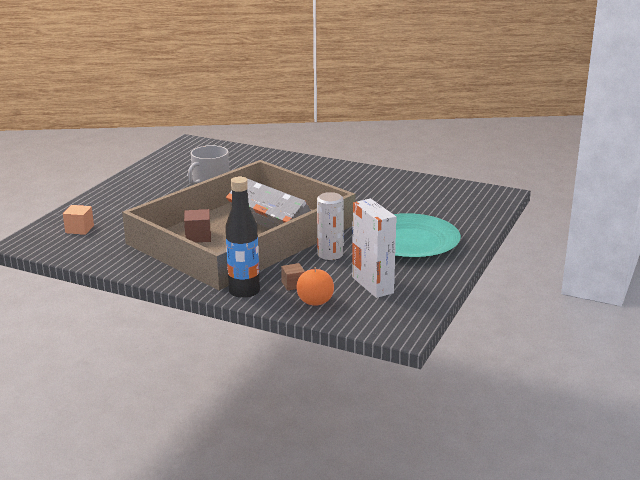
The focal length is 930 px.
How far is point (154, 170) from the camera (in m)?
2.37
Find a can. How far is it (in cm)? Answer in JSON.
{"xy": [330, 226], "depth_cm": 187.7}
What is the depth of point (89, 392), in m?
2.54
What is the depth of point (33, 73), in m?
4.31
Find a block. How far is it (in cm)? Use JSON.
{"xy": [78, 219], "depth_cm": 202.1}
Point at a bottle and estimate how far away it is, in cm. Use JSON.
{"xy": [242, 243], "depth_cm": 173.3}
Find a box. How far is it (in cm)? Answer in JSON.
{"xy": [373, 247], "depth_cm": 174.5}
